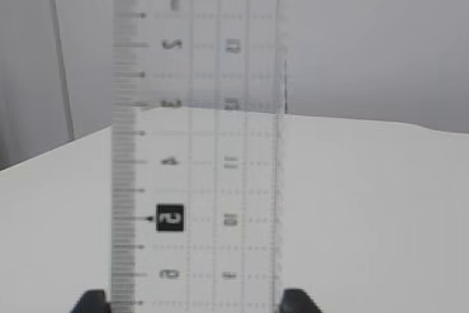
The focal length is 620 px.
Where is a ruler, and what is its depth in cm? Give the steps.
Location: (195, 290)
Endpoints: (114, 200), (280, 202)
Size in pixels = √((280 - 114)² + (202 - 200)²) = 166 px
Real size ≈ 3.0 cm
Distance from the camera = focal length · real size / size in pixels = 620 · 3.0 / 166 = 11.2 cm
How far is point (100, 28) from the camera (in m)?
1.078
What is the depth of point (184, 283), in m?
0.116
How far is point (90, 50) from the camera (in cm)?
111.0
